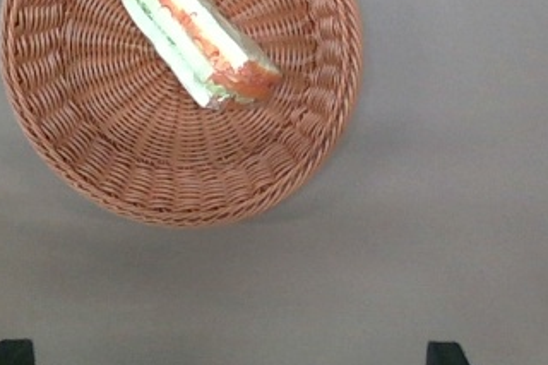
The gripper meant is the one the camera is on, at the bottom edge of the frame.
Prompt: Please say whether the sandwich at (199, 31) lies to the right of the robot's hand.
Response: no

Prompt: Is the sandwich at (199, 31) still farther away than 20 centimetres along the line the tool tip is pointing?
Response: yes

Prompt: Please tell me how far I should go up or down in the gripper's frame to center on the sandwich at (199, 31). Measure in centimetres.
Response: up 7.6 centimetres

